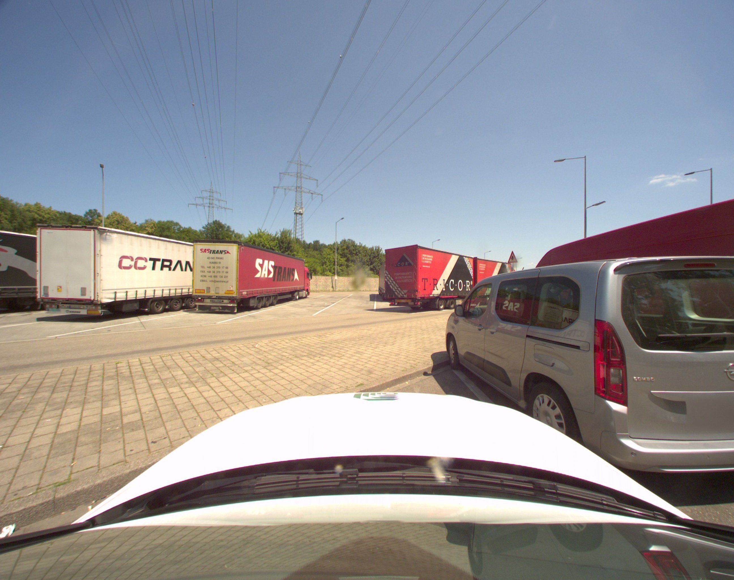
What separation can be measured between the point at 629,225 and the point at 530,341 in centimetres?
346

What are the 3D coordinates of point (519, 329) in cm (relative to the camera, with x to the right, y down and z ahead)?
(158, 43, 295)

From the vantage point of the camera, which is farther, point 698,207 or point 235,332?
point 235,332

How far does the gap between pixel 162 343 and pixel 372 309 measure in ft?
45.2

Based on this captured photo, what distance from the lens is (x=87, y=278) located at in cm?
1142

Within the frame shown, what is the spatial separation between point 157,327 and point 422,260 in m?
13.4

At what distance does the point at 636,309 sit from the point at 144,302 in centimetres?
1806

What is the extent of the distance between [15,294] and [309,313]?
14323 mm

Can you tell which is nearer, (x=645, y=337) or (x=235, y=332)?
(x=645, y=337)

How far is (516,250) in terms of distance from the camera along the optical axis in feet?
55.0

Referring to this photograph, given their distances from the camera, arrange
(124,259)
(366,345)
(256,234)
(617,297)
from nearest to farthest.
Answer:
(617,297)
(366,345)
(124,259)
(256,234)

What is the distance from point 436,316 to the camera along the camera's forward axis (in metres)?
14.2

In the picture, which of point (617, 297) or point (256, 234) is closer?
point (617, 297)

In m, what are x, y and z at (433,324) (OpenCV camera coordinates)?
(2.27, 1.34, 10.22)

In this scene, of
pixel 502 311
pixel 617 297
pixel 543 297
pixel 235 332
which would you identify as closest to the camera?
pixel 617 297

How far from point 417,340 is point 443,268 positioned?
12.0m

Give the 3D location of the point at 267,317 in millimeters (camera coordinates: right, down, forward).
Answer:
(-5498, 1515, 14385)

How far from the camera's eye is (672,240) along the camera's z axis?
12.2 ft

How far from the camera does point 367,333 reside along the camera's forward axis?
8348 mm

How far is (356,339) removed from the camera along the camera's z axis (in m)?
7.39

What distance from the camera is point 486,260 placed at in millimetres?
23616

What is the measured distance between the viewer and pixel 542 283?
9.10ft

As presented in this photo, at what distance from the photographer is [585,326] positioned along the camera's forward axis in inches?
83.7
